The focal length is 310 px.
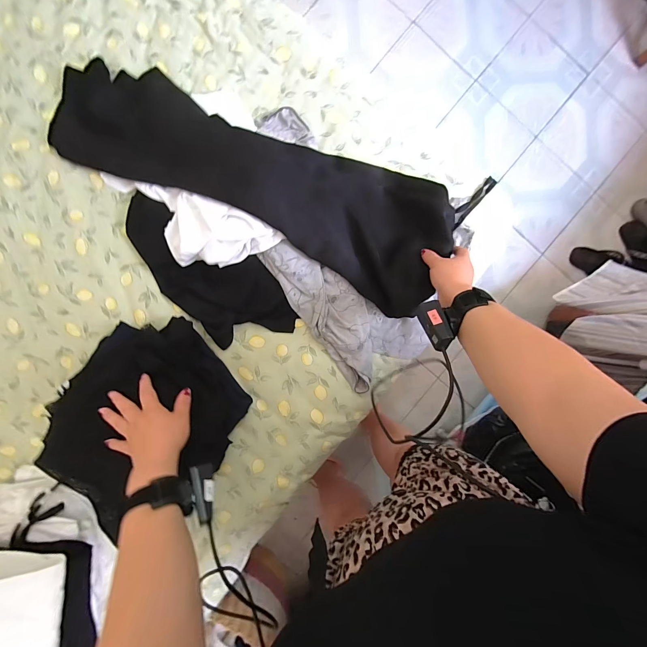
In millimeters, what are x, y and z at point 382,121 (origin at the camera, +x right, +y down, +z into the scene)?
(105, -364, 567)

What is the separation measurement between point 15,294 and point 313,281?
528 millimetres

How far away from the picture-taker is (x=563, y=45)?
107.1 centimetres

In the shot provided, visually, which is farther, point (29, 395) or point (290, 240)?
point (29, 395)

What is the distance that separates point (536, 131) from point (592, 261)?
1.612 feet

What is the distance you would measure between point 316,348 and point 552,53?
1.342m

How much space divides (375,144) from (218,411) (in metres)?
0.549

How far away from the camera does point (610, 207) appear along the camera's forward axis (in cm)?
112.4

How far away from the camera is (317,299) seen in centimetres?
55.9

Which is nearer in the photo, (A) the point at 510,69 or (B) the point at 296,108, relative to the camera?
(B) the point at 296,108

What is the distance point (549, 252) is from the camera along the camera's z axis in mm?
1125

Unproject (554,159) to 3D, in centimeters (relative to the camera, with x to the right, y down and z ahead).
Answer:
(81.1, -57.6, 110.6)

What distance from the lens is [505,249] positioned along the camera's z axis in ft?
3.680

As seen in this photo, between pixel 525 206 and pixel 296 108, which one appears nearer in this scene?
pixel 296 108

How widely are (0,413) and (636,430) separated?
34.50 inches

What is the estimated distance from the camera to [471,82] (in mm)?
1061

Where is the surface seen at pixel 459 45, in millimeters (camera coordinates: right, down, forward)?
(459, -940, 1063)

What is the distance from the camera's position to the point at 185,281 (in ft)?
1.843

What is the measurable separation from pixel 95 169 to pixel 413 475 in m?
0.771

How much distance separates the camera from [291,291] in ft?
1.833

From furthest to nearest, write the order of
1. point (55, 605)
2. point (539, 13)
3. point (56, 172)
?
point (539, 13)
point (56, 172)
point (55, 605)

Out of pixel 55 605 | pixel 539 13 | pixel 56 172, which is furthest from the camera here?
pixel 539 13

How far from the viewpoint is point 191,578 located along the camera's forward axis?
0.318 metres
